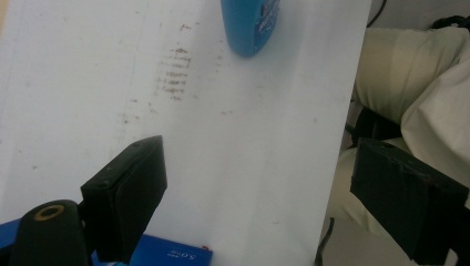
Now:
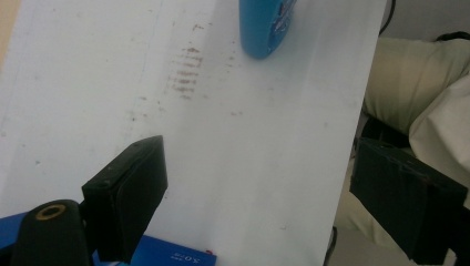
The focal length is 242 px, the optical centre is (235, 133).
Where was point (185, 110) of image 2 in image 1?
[176, 111]
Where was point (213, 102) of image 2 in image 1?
[203, 102]
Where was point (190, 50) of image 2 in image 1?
[178, 51]
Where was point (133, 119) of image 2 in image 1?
[125, 121]
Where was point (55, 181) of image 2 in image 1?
[53, 185]
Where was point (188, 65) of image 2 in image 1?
[178, 66]
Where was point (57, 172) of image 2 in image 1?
[54, 176]
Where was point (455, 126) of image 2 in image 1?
[444, 116]
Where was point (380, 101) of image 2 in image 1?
[372, 92]
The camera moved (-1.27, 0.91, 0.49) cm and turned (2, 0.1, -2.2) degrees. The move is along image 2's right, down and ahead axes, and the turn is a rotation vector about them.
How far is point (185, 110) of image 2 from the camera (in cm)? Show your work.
Match in image 1: (176, 111)
Lens distortion: small
Corrected for the turn = (176, 111) rotated by (-2, -0.1, 2.2) degrees = (176, 117)
Shift in x = 176 - 185 = -9 px, too small to triangulate
Estimated depth ≈ 32.8 cm
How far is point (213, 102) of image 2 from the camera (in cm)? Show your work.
Match in image 1: (203, 102)
Lens distortion: small
Corrected for the turn = (203, 102) rotated by (-2, -0.1, 2.2) degrees = (204, 109)
Shift in x = 204 - 213 = -9 px, too small to triangulate
Estimated depth ≈ 32.6 cm
